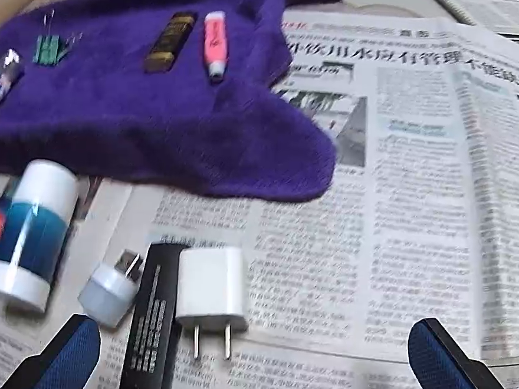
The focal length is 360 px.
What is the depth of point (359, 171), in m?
0.186
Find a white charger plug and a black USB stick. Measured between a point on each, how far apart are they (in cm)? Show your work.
White charger plug: at (210, 291), depth ≈ 13.6 cm
Black USB stick: at (151, 337), depth ≈ 14.2 cm
Offset across the image ≈ 3.4 cm
Depth offset = 14.2 - 13.6 = 0.6 cm
Straight-line distance = sqrt(offset across the image^2 + depth offset^2) = sqrt(3.4^2 + 0.6^2) = 3.5 cm
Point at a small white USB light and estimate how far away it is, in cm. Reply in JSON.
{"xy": [110, 284], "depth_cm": 14.6}
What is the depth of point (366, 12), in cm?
27.7
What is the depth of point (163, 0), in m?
0.301
